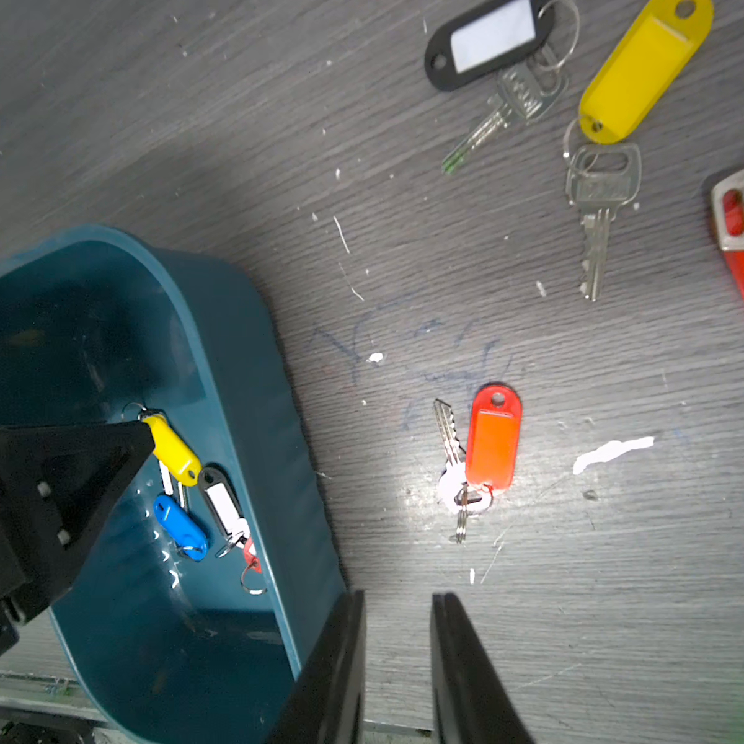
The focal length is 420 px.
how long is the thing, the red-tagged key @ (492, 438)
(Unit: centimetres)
4.6cm.
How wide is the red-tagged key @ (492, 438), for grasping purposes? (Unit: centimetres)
2.3cm.
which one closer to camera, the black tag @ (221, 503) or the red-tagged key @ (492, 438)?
The red-tagged key.
